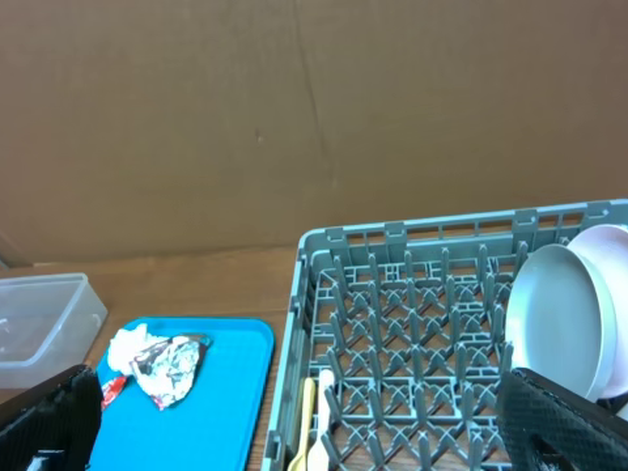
I need to know which is nearer the camera, the point at (x=141, y=266) or the point at (x=128, y=166). Answer in a sentence.
Answer: From the camera's viewpoint, the closer of the point at (x=141, y=266) and the point at (x=128, y=166) is the point at (x=128, y=166).
I wonder if the point at (x=134, y=317) is further away from the camera than the point at (x=543, y=63). Answer yes or no.
Answer: Yes
What distance separates the point at (x=229, y=28) from the camera? Answer in a sentence.
Answer: The point at (x=229, y=28) sits 568 mm from the camera.
Give the depth of the point at (x=559, y=249) relative to the camera. Answer in a sentence.
Answer: Measured from the camera, the point at (x=559, y=249) is 465 mm away.
What's the camera's distance to the point at (x=378, y=245)? Answer in a sentence.
Answer: Relative to the camera, the point at (x=378, y=245) sits at a depth of 687 mm.
Next, the distance between the point at (x=229, y=28) and the point at (x=559, y=249). Answer in a sentence.
Answer: The segment joining the point at (x=229, y=28) and the point at (x=559, y=249) has a length of 492 mm.
